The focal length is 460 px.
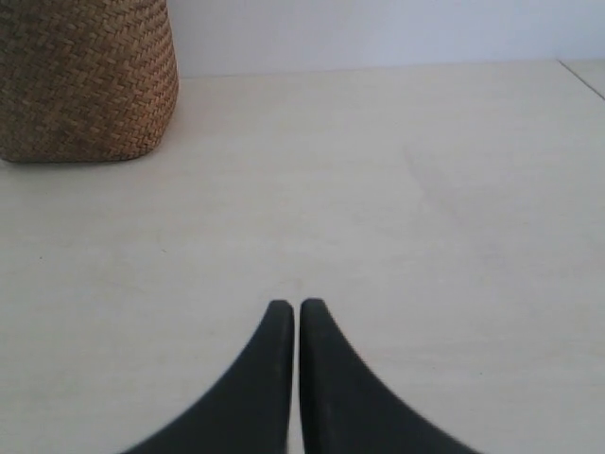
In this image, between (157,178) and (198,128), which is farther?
(198,128)

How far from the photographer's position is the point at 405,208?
39.4 cm

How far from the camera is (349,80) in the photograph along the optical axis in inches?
24.19

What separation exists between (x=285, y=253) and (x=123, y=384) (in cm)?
14.1

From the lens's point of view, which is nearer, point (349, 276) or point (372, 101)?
point (349, 276)

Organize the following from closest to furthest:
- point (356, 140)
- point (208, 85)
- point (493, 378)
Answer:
point (493, 378) → point (356, 140) → point (208, 85)

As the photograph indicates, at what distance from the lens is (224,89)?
61.0 cm

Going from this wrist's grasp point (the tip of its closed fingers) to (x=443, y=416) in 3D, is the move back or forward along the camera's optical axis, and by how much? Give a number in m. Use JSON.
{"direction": "forward", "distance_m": 0.130}

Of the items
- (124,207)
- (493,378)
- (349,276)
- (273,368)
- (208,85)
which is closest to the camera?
(273,368)

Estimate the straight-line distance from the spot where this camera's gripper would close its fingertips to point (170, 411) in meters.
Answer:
0.18

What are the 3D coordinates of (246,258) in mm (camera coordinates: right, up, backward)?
(-42, -39, -354)

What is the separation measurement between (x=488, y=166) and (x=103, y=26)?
14.05 inches

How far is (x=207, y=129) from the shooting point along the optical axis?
1.722 feet

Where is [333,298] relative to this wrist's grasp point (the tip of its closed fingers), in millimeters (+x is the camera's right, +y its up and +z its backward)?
(23, -30, -199)

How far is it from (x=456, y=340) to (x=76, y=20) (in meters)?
0.36

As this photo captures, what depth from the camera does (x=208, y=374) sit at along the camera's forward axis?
0.28 meters

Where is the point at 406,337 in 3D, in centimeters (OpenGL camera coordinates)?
(6.6, -8.1, -29.1)

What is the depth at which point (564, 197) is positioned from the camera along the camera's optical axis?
0.40 meters

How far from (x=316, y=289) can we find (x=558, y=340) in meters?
0.15

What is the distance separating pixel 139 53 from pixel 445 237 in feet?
1.01

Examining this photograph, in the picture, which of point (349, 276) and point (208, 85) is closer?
point (349, 276)

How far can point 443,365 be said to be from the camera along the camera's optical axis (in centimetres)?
27.4

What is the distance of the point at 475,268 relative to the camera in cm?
33.5

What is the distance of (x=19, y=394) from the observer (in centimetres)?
27.2

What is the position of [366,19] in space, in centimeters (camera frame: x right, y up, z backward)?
(8.3, 23.9, -59.5)

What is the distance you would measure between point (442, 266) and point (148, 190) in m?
0.27

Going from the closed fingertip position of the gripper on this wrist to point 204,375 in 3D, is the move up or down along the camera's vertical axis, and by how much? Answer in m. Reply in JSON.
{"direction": "down", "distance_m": 0.067}
